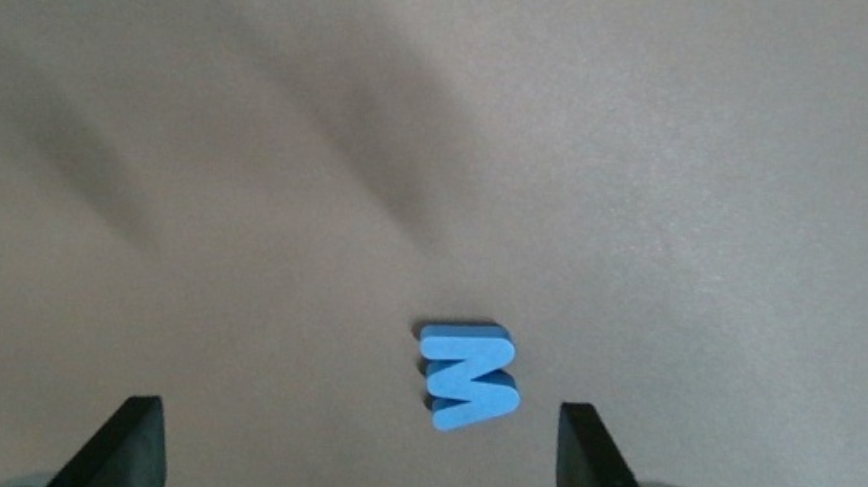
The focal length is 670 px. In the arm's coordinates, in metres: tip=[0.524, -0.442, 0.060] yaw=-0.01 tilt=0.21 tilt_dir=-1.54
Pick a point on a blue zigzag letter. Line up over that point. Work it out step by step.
Blue zigzag letter: pixel (471, 389)
Where the gripper would land: (372, 306)
Gap right in the image: about 0.033 m
Gap up in the image: about -0.029 m
Image right, in the arm's axes = (cos(yaw), sin(yaw)) = (cos(-0.01), sin(-0.01)) = (1.000, -0.010)
Image up, in the arm's axes = (-sin(yaw), cos(yaw)) = (0.010, 1.000)
Move = gap right * image right + gap up * image up = 0.033 * (1.000, -0.010) + (-0.029) * (0.010, 1.000) = (0.033, -0.029) m
Target = tip + move = (0.524, -0.442) + (0.033, -0.029) = (0.557, -0.471) m
Length of the move = sqrt(0.033^2 + (-0.029)^2) = 0.044 m
Lined up before the move (within 0.02 m)? 0.044 >= 0.02, so no
